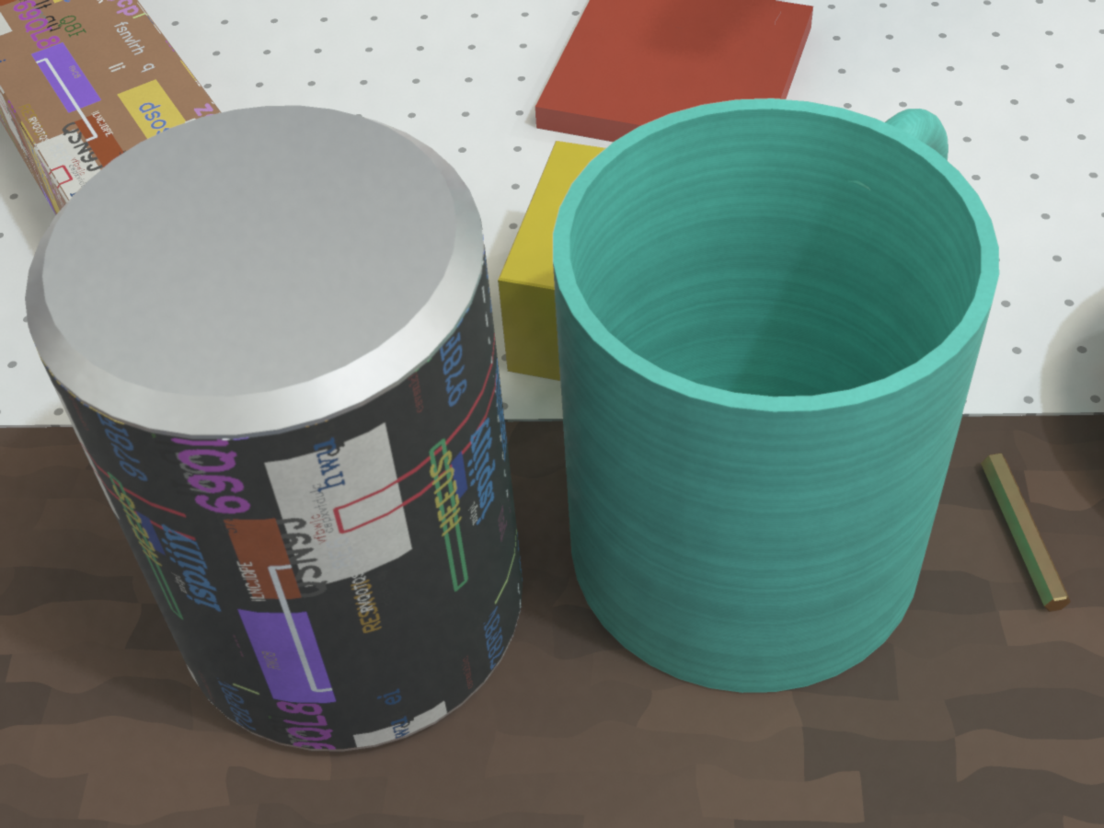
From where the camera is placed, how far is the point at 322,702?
27.9 cm

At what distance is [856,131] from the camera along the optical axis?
275mm

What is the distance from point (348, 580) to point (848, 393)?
89 millimetres

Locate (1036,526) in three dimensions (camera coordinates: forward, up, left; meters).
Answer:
(0.322, -0.025, -0.106)

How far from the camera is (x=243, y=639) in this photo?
0.263 meters

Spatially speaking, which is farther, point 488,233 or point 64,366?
point 488,233

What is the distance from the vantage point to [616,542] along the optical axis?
28.2 centimetres

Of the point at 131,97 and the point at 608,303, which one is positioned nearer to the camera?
the point at 608,303

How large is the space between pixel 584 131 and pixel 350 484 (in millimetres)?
206

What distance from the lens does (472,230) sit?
23.8 cm

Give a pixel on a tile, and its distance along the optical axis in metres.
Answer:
(669, 61), 0.421 metres

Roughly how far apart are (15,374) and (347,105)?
124mm

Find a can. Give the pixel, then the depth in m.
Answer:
[294, 413], 0.216 m

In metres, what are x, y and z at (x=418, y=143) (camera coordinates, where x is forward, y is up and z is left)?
(0.250, 0.046, 0.023)

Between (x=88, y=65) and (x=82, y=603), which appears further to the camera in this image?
(x=88, y=65)

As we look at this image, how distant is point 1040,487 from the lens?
33.2 cm

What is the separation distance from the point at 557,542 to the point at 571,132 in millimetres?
137

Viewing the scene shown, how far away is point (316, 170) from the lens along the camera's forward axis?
24.5 cm

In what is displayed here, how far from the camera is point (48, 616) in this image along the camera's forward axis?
32.2cm
